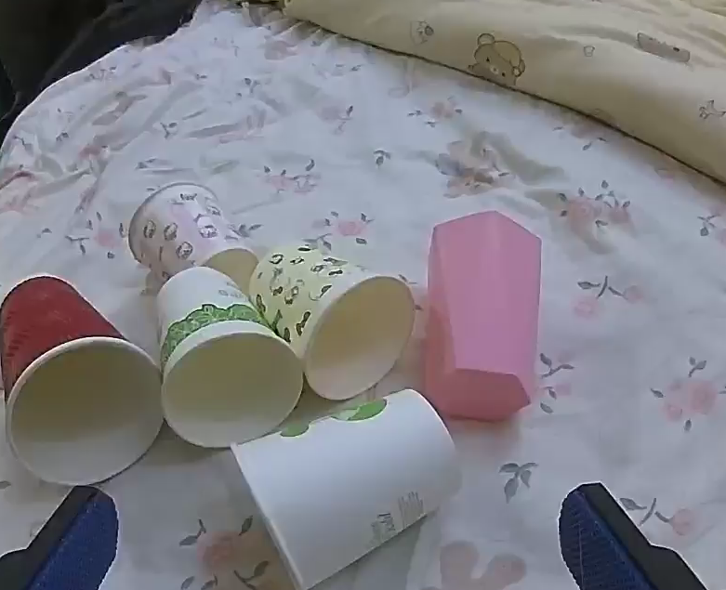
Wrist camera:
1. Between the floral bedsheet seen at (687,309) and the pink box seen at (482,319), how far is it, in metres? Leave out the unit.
0.14
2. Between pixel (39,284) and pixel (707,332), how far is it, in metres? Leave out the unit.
0.40
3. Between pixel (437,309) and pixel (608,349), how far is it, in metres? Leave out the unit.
0.10
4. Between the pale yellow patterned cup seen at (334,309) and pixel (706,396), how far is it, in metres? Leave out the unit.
0.20
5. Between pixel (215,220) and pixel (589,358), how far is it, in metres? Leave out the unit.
0.23
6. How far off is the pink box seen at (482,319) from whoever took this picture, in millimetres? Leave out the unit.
271
